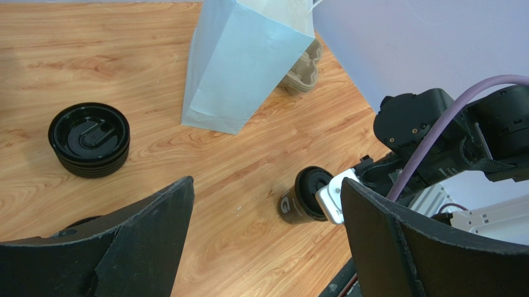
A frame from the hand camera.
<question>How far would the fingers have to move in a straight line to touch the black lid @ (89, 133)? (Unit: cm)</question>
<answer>32.1 cm</answer>
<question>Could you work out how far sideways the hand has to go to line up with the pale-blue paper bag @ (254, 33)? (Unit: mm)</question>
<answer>19 mm left</answer>
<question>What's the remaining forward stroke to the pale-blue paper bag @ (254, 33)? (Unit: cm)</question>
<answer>24.2 cm</answer>
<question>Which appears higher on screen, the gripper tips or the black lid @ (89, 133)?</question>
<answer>the black lid @ (89, 133)</answer>
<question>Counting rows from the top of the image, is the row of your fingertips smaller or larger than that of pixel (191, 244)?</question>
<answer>smaller</answer>
